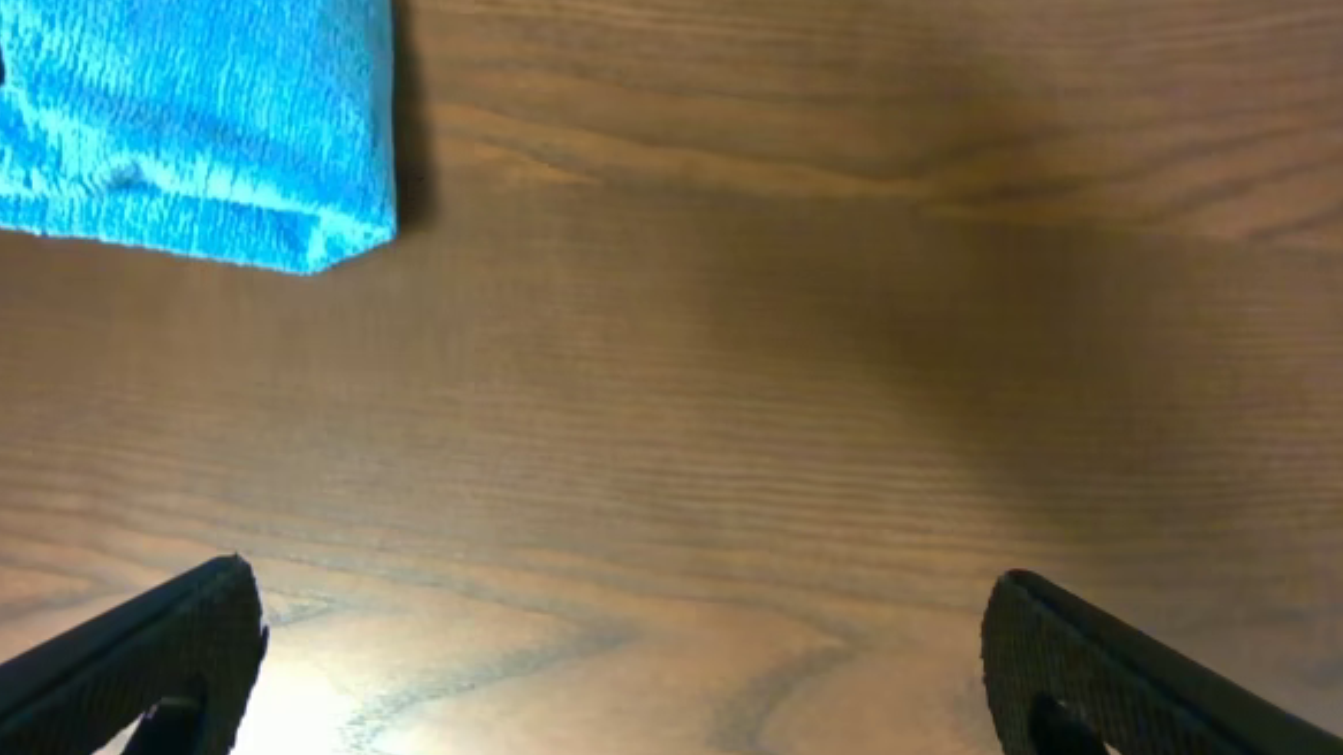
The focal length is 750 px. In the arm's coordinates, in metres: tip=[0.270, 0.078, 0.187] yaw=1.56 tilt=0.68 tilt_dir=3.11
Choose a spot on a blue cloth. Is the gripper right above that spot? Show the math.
Blue cloth: pixel (178, 134)
Where the gripper would land: (608, 572)
Offset right in the image ≈ -0.161 m
Offset up in the image ≈ 0.154 m
Image right, in the arm's axes = (cos(yaw), sin(yaw)) = (cos(1.56), sin(1.56)) = (0.011, 1.000)
Image up, in the arm's axes = (-sin(yaw), cos(yaw)) = (-1.000, 0.011)
Move = offset right · image right + offset up · image up = -0.161 · (0.011, 1.000) + 0.154 · (-1.000, 0.011) = (-0.156, -0.159) m
Target = tip + move = (0.270, 0.078) + (-0.156, -0.159) = (0.114, -0.081) m
Length of the move = √((-0.156)² + (-0.159)²) = 0.223 m
Lined up (within 0.02 m)? 0.223 ≥ 0.02, so no
